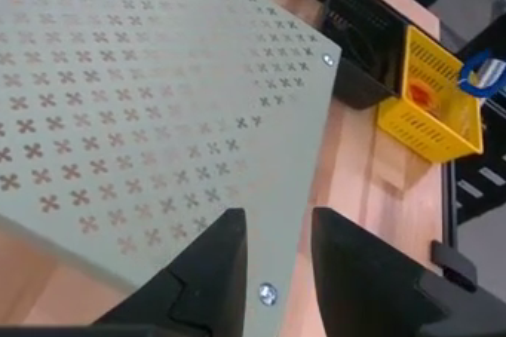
Prompt: What's the left-right separation from the fingertips to the yellow bin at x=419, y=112 in centimetres?
Response: That's 17.9 cm right.

Prompt: Along the approach direction, how far must the gripper still advance to reach the yellow bin in centimetres?
Response: Something like 39.3 cm.

